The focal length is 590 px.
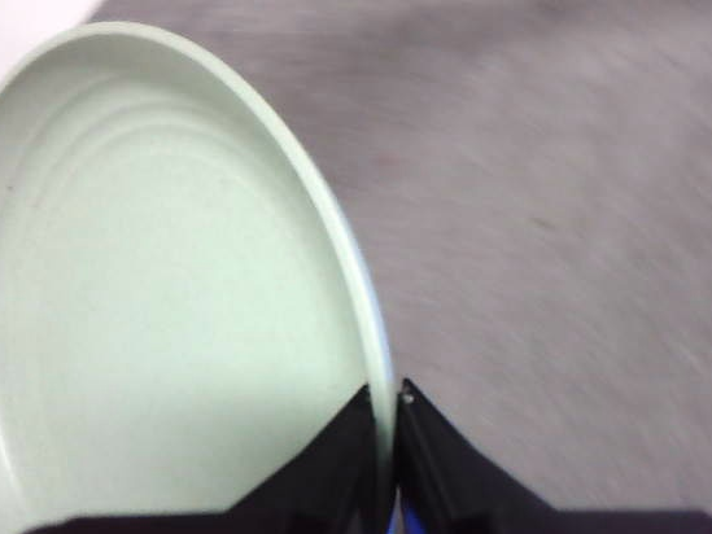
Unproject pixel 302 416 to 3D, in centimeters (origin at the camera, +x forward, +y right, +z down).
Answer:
(15.1, -1.4, 3.8)

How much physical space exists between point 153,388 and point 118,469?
31mm

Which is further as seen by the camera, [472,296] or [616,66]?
[616,66]

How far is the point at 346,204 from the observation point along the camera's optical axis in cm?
42.2

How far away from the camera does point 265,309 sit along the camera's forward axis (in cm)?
15.7

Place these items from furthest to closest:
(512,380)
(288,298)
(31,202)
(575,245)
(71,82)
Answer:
(575,245) → (512,380) → (31,202) → (71,82) → (288,298)

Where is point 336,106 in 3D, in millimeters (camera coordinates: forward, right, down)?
(494, -16, -133)

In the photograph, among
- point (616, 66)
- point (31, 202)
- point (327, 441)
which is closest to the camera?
point (327, 441)

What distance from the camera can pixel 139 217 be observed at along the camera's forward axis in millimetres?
181

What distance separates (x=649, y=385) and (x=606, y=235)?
93 millimetres

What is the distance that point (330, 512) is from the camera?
3.08 inches

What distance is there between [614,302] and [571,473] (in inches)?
3.71

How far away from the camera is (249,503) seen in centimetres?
8.1

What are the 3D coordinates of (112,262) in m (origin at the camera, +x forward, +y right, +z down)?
(0.189, -0.076, -0.001)

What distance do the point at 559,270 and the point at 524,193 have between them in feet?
0.208

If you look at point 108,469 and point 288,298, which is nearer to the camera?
point 288,298

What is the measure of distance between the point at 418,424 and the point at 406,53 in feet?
1.467

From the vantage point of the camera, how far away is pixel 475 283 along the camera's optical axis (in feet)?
1.127

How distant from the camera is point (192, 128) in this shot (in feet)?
0.542

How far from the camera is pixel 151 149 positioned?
0.573 ft

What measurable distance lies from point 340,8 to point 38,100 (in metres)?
0.453

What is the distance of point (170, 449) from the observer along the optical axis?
0.588 ft

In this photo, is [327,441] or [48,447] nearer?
[327,441]
